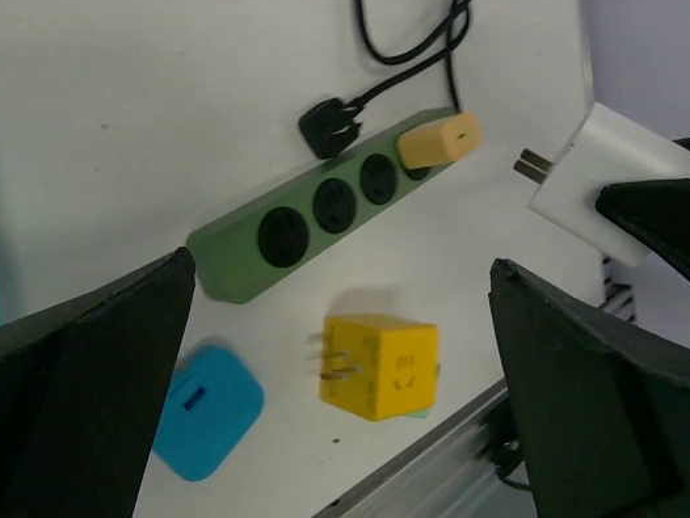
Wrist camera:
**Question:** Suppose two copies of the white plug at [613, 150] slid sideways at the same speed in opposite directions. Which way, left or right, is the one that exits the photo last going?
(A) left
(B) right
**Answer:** (A) left

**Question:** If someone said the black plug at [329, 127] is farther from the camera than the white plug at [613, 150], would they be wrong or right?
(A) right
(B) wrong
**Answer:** (A) right

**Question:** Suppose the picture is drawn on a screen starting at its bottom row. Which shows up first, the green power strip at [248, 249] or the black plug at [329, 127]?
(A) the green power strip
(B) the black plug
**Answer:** (A) the green power strip

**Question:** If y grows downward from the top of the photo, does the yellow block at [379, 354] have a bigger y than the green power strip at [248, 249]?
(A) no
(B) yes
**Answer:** (B) yes

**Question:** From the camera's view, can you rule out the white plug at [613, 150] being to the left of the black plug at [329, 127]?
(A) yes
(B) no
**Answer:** (A) yes

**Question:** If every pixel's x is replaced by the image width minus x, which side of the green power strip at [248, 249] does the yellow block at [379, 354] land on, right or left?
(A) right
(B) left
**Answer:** (B) left

